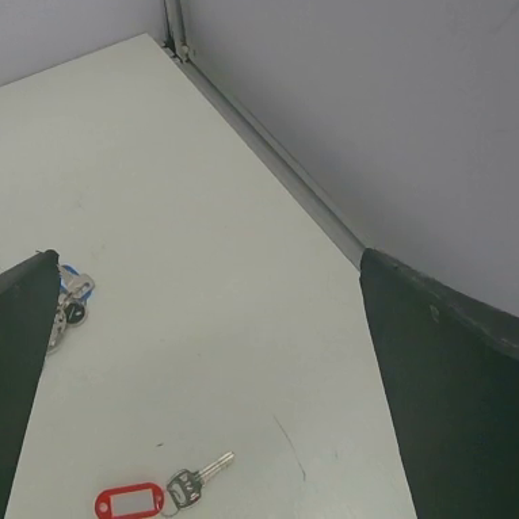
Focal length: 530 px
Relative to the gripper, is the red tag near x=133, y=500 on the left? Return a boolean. true
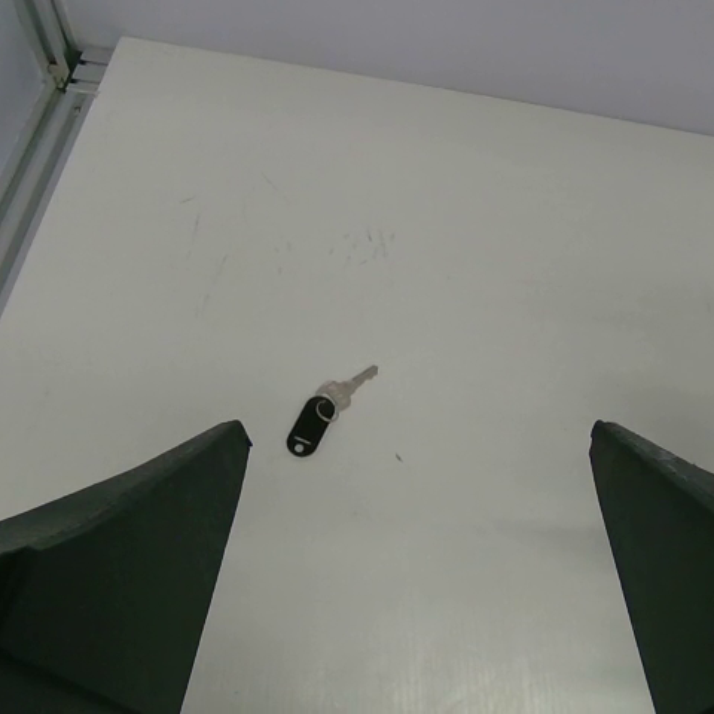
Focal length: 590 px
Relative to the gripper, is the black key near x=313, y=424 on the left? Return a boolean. true
